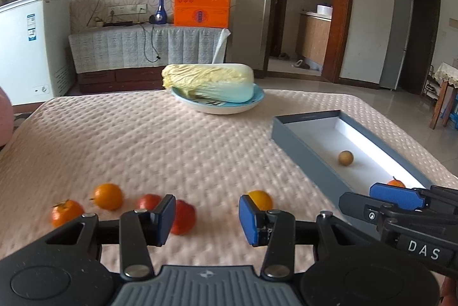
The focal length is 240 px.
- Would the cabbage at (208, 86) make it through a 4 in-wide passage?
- Yes
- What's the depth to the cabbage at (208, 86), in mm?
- It's about 468 mm away.
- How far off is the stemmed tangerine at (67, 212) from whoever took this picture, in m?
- Roughly 0.201 m from the viewpoint.
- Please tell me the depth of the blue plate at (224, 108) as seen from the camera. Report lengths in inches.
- It's 17.0 in away.
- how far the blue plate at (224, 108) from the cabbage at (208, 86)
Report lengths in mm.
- That's roughly 70 mm.
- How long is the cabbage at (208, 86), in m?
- I'd guess 0.192 m.
